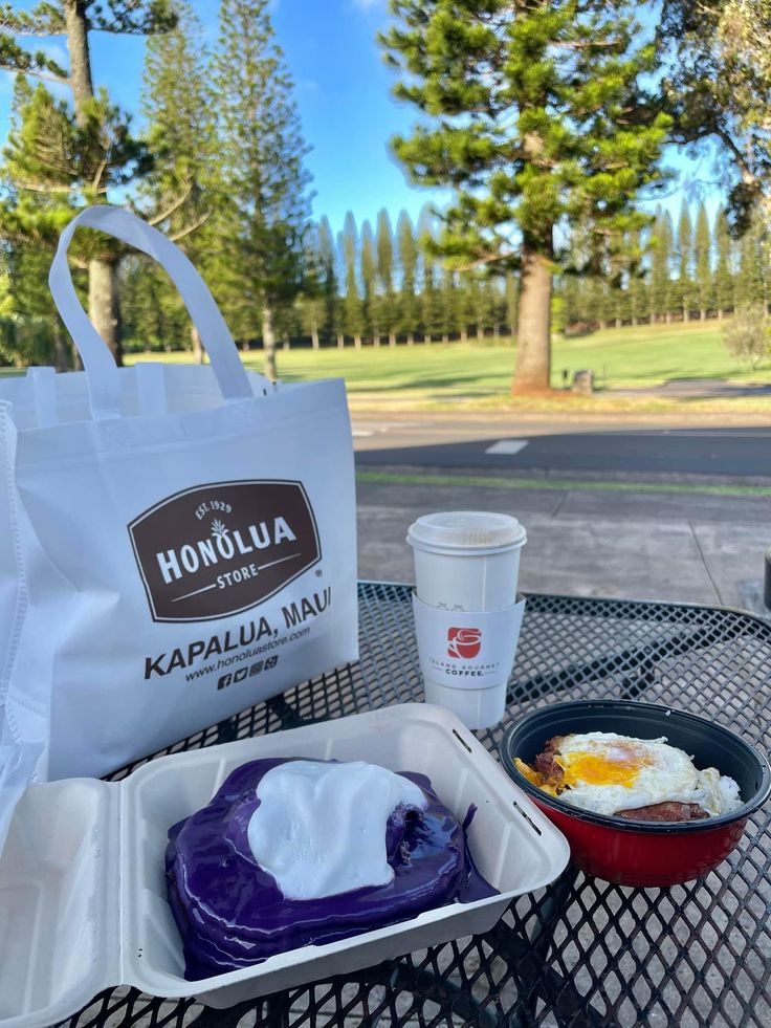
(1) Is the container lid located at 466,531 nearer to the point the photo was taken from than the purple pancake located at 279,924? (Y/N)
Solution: N
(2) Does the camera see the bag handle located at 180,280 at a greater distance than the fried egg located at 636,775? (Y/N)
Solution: Y
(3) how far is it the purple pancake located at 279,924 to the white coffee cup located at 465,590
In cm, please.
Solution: approx. 29.1 cm
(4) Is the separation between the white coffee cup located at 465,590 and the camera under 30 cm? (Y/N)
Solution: N
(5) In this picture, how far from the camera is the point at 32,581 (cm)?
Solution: approx. 61.7 cm
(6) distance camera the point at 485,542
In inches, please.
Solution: approx. 27.2 in
